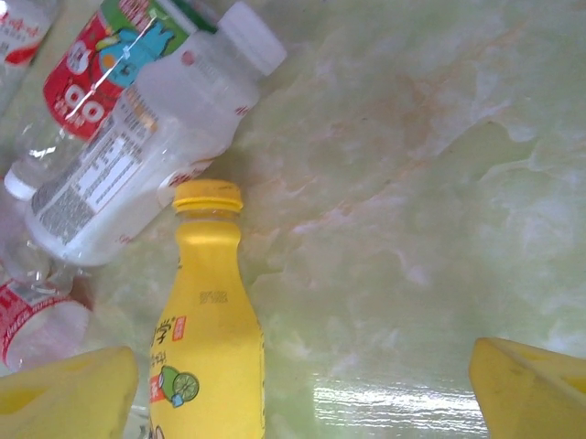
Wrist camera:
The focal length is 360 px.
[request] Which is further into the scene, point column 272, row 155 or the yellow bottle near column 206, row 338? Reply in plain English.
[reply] That would be point column 272, row 155.
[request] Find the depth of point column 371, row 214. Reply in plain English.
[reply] Its depth is about 216 mm.
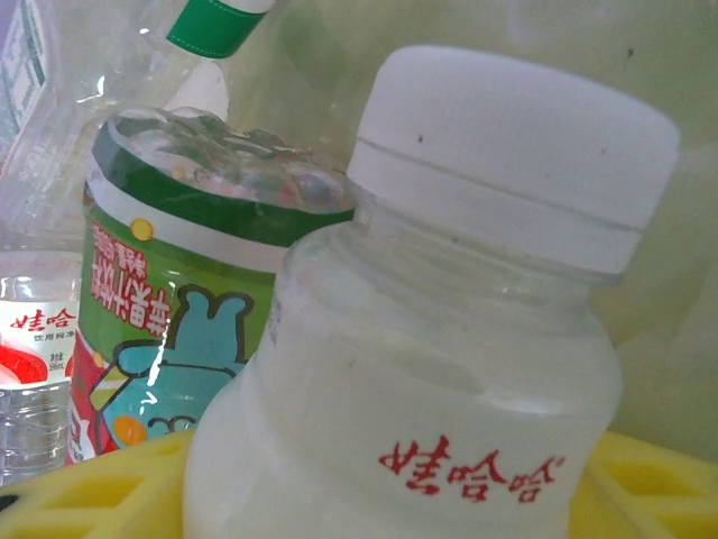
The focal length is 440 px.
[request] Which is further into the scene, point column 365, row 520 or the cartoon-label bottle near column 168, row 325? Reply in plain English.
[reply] That would be the cartoon-label bottle near column 168, row 325.
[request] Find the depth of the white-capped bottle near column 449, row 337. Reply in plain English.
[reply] Its depth is about 64 mm.
